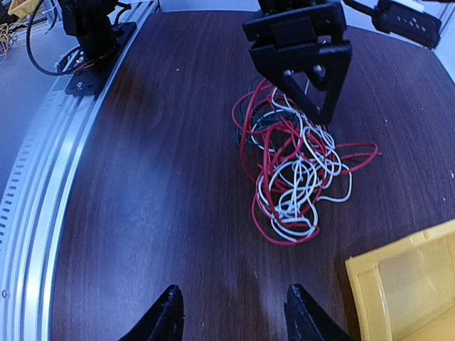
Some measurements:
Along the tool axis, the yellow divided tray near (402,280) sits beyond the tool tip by 7.0cm.
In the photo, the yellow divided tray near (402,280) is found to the right of the gripper.
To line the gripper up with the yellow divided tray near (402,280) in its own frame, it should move 18.5cm right and 10.4cm down.
